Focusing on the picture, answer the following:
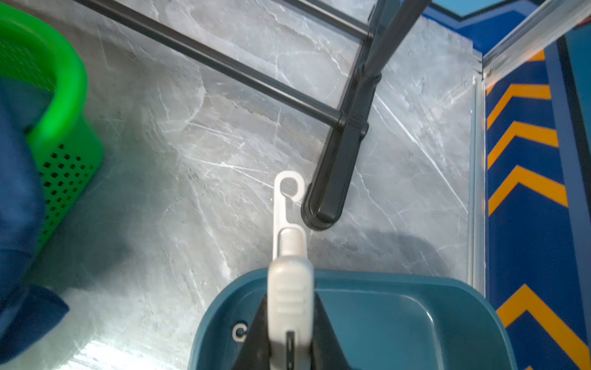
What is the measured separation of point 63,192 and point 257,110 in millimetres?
199

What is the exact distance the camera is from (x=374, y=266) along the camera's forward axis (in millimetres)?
246

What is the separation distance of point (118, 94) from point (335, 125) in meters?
0.255

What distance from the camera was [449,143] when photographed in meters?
0.324

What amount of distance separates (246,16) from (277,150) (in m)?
0.209

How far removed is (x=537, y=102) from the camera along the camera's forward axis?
0.348 meters

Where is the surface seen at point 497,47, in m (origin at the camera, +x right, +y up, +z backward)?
(0.392, 0.249, -0.421)

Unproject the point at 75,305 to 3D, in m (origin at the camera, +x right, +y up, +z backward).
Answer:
(-0.190, -0.097, -0.181)

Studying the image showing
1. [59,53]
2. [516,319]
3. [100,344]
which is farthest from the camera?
[516,319]

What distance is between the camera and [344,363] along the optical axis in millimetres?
61

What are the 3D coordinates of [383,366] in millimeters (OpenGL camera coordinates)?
(86, -165, -214)

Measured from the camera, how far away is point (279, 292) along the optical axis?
0.209 ft

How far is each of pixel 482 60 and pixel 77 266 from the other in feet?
2.288

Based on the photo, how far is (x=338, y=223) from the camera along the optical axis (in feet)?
0.825

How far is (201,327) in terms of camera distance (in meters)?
0.140

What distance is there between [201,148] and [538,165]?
462 millimetres

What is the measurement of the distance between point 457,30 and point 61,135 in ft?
1.993

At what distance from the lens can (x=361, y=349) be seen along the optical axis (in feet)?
0.702

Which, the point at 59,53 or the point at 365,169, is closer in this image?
the point at 59,53

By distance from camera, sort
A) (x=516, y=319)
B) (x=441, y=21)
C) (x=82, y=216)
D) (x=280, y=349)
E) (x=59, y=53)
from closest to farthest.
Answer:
1. (x=280, y=349)
2. (x=59, y=53)
3. (x=82, y=216)
4. (x=516, y=319)
5. (x=441, y=21)

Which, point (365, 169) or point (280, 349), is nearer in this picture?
point (280, 349)

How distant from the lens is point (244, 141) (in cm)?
25.7

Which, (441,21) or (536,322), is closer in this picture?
(536,322)
